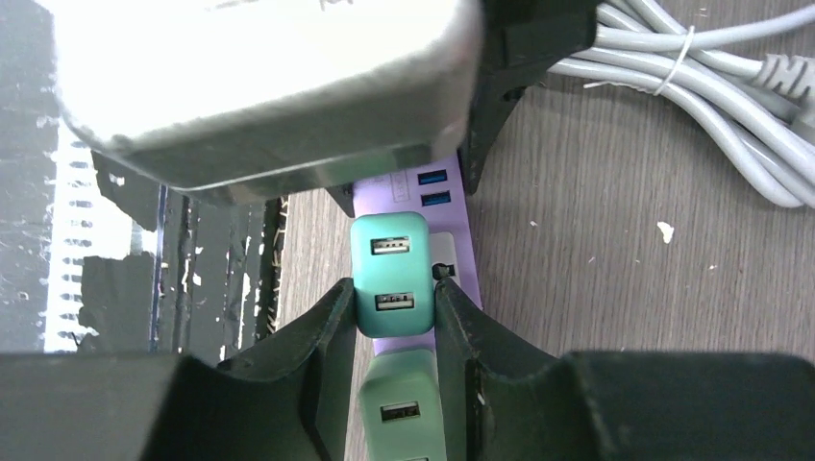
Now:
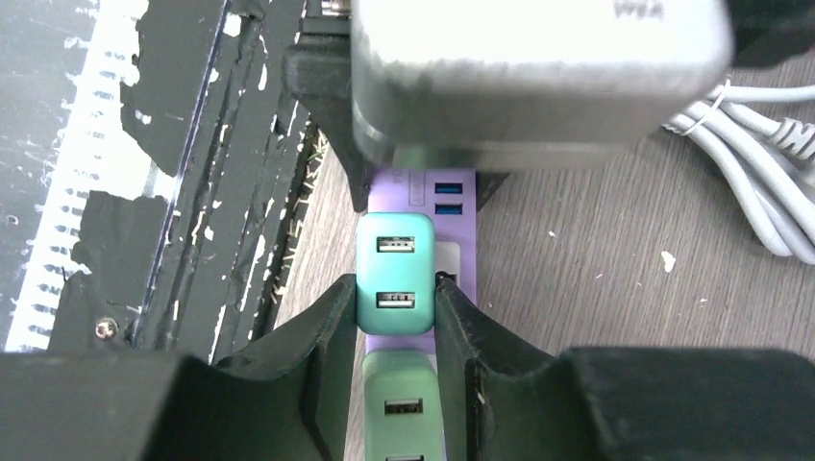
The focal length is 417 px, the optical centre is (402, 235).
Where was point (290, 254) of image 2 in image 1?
[278, 286]
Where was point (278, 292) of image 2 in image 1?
[272, 323]
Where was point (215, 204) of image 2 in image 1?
[197, 250]
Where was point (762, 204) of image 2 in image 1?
[755, 156]
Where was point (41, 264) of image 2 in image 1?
[55, 332]
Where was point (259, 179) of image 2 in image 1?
[233, 219]
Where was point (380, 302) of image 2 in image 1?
moved
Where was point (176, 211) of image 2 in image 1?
[163, 263]
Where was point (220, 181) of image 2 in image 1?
[198, 227]
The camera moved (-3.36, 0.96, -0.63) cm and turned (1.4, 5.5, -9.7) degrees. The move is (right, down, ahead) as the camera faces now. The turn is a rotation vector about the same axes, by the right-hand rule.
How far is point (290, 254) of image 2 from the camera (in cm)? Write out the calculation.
Same point in image 1: (278, 286)
Lens distortion: small
Without the rotation = (278, 286) rotated by (-1.4, -5.5, 9.7) degrees = (225, 272)
Parallax in x = 225 − 290 = -65 px
Pixels from centre = 225 − 402 = -177 px
Depth = (focal length × move right − pixels from centre × move ahead) ÷ parallax = (417 × (-3.36) − (-177) × (-0.63)) ÷ (-65) = (-1401.12 − 111.51) ÷ (-65) = -1512.63 ÷ (-65) = 23.3 cm
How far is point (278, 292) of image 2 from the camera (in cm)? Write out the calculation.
Same point in image 1: (272, 323)
Lens distortion: small
Without the rotation = (272, 323) rotated by (-1.4, -5.5, 9.7) degrees = (211, 309)
Parallax in x = 211 − 278 = -67 px
Pixels from centre = 211 − 402 = -191 px
Depth = (focal length × move right − pixels from centre × move ahead) ÷ parallax = (417 × (-3.36) − (-191) × (-0.63)) ÷ (-67) = (-1401.12 − 120.33) ÷ (-67) = -1521.45 ÷ (-67) = 22.7 cm
